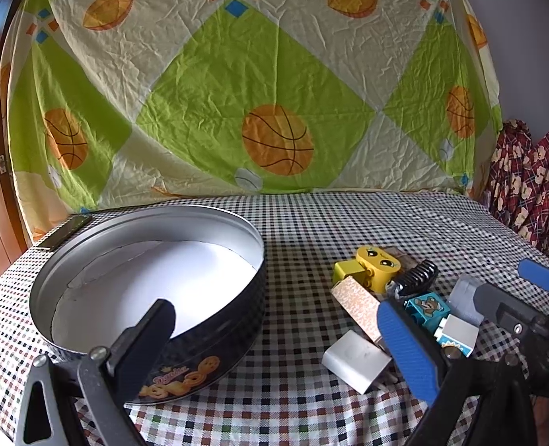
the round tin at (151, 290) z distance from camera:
25.7 cm.
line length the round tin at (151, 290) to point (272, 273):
15.2 cm.
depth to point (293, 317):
23.2 cm.
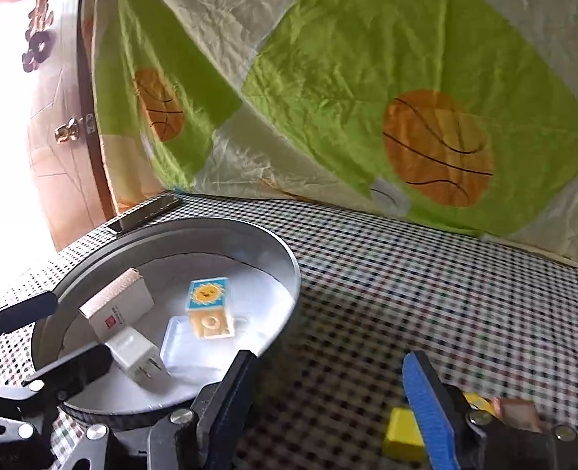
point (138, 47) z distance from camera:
49.4 cm.
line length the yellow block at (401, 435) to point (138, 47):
73.2 cm.
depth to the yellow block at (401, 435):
14.8 cm.
